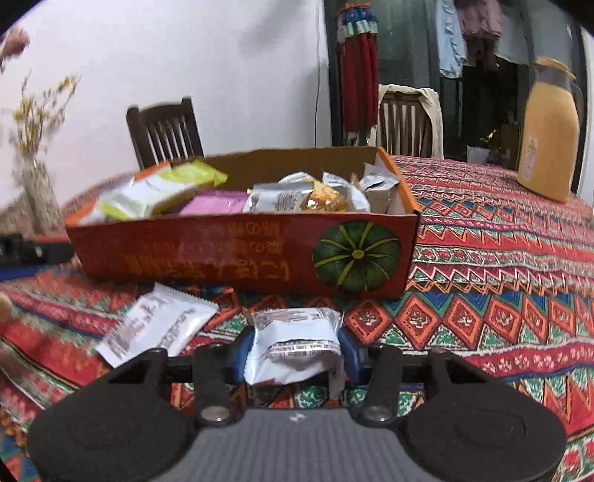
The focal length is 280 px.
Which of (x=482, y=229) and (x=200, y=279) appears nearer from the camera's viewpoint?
(x=200, y=279)

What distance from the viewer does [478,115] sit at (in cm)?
250.4

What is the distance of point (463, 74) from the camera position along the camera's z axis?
2.199 meters

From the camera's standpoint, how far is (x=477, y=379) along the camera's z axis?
0.211 feet

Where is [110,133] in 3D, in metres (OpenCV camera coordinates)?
(-0.625, -0.449, 0.682)

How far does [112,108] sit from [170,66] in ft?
1.361

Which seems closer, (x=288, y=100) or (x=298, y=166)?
(x=298, y=166)

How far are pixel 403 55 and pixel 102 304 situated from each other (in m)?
2.124

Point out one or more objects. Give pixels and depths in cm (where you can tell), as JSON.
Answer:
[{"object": "silver snack packet", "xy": [293, 341], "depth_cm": 12.1}, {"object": "red cardboard box", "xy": [238, 252], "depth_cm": 18.9}, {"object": "yellow thermos jug", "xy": [550, 137]}, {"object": "white snack packet", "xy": [160, 326], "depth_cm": 17.3}]

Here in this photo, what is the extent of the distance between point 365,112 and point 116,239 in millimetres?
1431

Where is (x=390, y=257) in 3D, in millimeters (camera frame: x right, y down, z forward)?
(60, -7, 173)

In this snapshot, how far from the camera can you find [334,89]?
139.8 centimetres

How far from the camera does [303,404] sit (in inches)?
5.21

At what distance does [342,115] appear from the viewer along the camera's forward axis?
1388 mm

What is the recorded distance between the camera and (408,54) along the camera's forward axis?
1.376m

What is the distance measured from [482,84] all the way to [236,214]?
3783 mm

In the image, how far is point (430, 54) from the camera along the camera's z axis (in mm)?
1320
